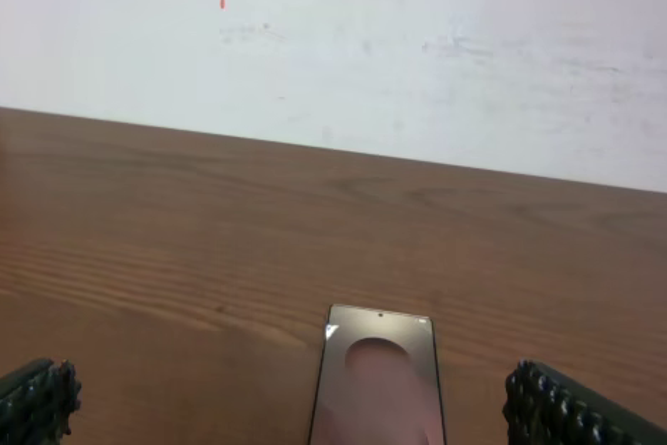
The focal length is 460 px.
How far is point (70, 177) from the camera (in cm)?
49.9
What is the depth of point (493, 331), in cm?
34.5
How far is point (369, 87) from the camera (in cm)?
55.5
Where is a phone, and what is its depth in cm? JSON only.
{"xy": [378, 441], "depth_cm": 25.3}
